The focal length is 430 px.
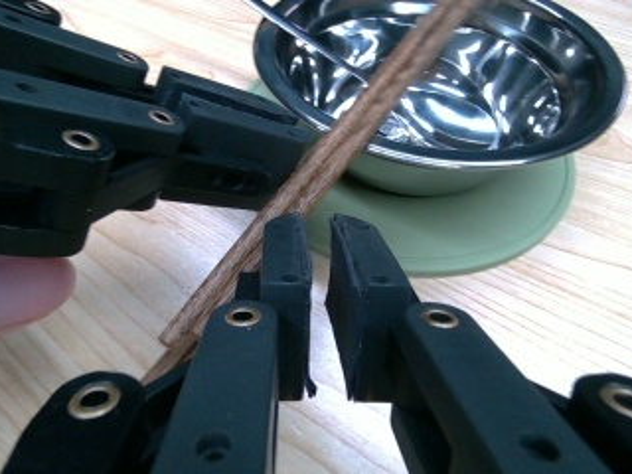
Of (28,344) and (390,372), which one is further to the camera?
(28,344)

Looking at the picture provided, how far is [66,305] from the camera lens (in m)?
0.152

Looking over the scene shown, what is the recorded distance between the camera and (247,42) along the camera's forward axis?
0.862 ft

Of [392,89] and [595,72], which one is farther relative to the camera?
[595,72]

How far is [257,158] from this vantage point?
96 millimetres

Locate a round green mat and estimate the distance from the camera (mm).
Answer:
[474,228], 178 mm

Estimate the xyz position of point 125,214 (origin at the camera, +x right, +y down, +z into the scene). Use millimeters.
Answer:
(-82, -10, 178)

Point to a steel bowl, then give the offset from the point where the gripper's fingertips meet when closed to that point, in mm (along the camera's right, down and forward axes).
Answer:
(457, 79), offset (67, -81, 96)

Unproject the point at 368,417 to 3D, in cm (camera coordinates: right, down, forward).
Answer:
(1.6, 5.7, 13.6)

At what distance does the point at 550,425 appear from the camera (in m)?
0.056

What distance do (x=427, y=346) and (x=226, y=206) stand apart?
0.054 meters

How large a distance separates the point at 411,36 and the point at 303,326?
0.413 ft

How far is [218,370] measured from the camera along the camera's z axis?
6.3 cm

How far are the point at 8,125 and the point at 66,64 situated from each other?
3.5cm

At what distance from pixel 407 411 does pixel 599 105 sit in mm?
130

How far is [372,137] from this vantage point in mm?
138

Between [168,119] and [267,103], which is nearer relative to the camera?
[168,119]

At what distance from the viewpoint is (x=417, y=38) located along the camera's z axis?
16.0cm

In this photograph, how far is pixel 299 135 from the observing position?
0.100 meters
